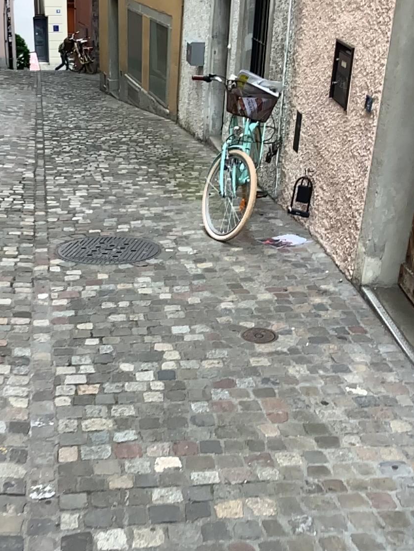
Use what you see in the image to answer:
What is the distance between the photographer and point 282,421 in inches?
124

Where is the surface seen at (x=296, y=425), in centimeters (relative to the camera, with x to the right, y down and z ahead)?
(36, 59, 313)

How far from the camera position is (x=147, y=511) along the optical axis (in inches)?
100

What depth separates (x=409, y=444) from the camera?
301cm

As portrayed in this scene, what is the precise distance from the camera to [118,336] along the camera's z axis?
3.89 meters

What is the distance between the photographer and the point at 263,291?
4.48 metres

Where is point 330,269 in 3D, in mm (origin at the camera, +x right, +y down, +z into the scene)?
(744, -36, 4821)

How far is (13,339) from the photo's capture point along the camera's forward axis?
378 centimetres

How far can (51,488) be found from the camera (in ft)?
8.69

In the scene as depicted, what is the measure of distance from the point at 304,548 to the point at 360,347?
158cm

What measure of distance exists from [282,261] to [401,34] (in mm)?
1510

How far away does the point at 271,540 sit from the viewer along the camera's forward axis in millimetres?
2416

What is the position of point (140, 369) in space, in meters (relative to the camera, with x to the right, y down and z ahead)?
(-0.30, 0.43, 3.55)

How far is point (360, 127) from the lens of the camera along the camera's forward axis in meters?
4.48
